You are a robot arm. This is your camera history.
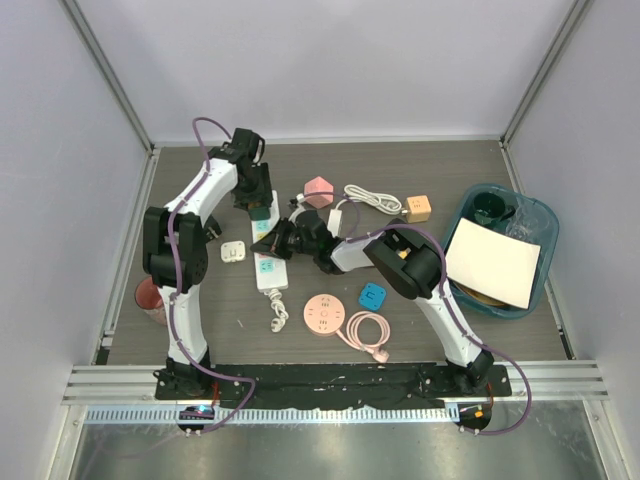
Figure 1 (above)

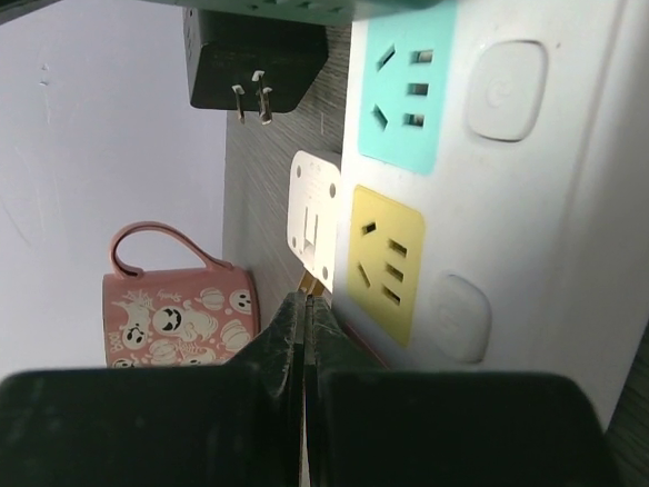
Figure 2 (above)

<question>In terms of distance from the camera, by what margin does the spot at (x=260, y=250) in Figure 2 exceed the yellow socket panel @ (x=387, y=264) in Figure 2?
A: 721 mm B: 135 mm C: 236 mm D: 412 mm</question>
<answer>C</answer>
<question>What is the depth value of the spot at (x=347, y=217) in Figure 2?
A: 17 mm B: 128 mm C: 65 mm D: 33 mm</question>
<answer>B</answer>
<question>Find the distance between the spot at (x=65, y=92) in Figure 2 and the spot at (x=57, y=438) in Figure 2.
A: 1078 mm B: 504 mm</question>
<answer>B</answer>
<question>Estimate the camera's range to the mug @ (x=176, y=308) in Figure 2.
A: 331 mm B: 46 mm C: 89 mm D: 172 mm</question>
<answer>A</answer>
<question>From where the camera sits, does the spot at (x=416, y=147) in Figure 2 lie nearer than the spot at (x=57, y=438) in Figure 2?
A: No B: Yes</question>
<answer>A</answer>
